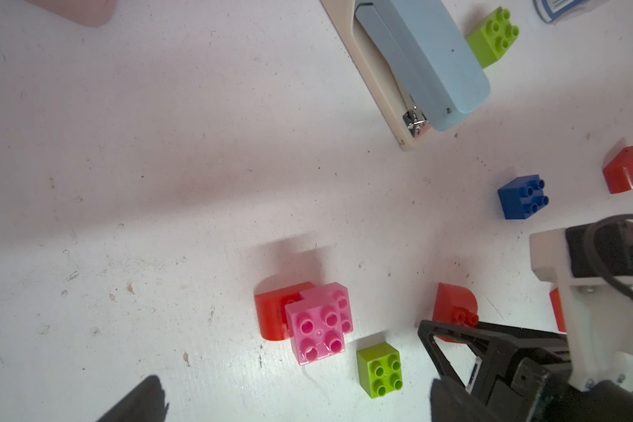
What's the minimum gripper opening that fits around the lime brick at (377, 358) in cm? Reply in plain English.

3.6 cm

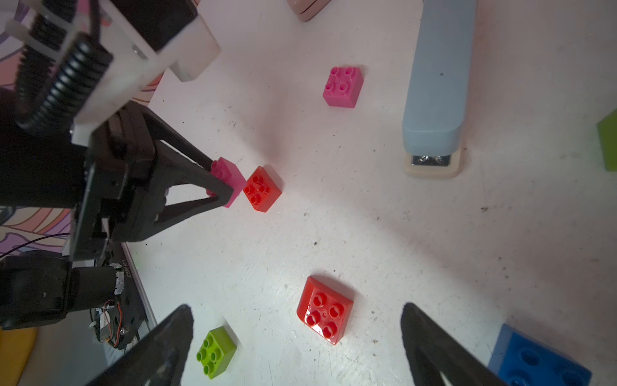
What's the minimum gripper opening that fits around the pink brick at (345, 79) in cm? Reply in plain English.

3.5 cm

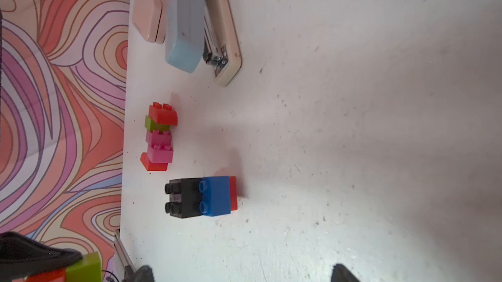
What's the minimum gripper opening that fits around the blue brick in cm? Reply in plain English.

2.4 cm

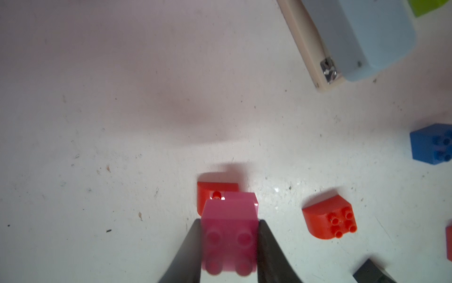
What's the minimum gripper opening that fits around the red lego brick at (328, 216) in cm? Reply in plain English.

5.0 cm

